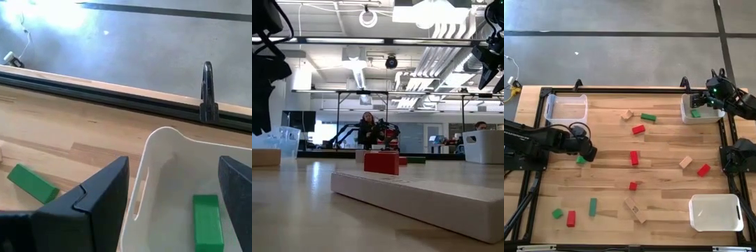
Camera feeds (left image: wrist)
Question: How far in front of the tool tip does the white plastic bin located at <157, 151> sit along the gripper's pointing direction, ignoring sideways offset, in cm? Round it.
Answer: Approx. 15 centimeters

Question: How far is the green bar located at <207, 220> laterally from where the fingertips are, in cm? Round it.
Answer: Right by 5 centimeters

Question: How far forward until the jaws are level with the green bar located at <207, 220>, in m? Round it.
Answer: Approx. 0.11 meters

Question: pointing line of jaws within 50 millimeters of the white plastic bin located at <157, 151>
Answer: No

